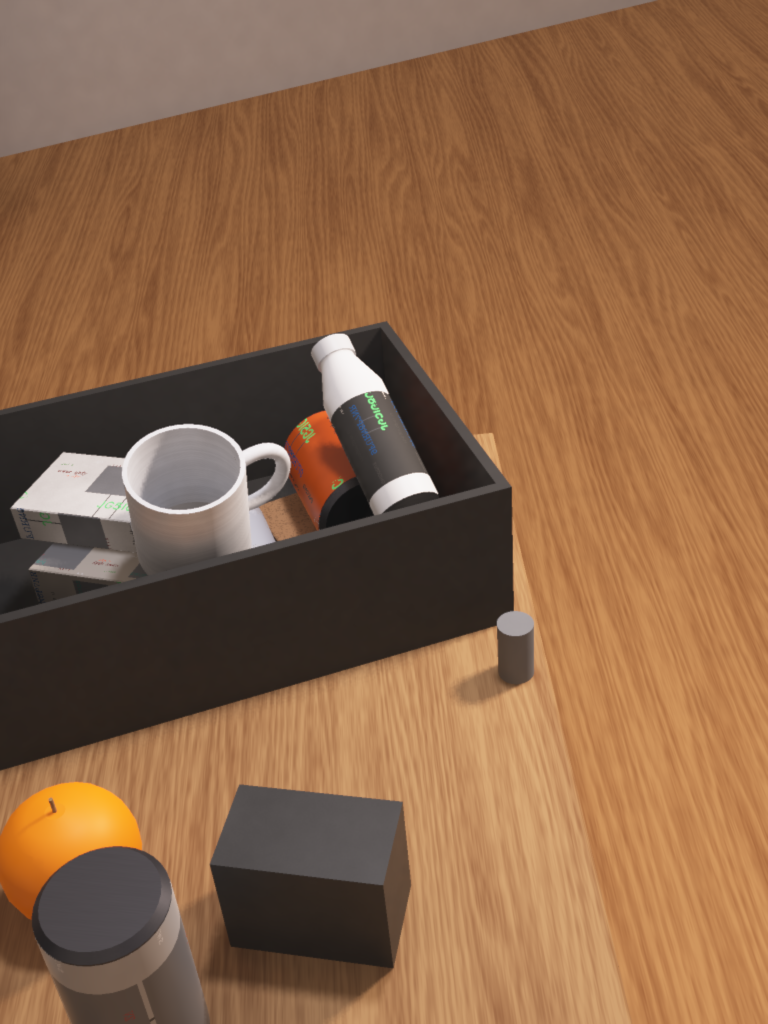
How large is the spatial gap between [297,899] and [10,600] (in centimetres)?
40.9

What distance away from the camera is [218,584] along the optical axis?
2.580 ft

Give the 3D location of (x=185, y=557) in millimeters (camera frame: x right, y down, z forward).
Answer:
(-128, 29, 792)

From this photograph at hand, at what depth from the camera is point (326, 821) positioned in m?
0.665

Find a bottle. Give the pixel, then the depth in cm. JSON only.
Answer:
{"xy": [370, 429], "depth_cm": 84.4}

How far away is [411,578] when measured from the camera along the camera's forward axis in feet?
2.747

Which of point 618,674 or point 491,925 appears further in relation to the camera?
point 618,674

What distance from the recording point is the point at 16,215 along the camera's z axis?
320.0cm

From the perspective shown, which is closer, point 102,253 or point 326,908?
point 326,908

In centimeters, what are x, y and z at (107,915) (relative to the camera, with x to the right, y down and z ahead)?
(-12.9, 18.8, 57.1)

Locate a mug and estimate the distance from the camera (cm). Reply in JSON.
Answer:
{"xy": [193, 482], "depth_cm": 84.9}

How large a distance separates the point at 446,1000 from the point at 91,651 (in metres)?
0.307

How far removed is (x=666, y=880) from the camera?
1426 mm

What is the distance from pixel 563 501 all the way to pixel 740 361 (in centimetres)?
56.2

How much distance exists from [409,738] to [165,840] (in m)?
0.169

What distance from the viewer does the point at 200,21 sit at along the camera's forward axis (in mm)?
3634

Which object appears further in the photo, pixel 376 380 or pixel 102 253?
pixel 102 253

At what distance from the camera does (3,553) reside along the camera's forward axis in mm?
1000

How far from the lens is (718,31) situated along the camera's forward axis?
3.998 meters
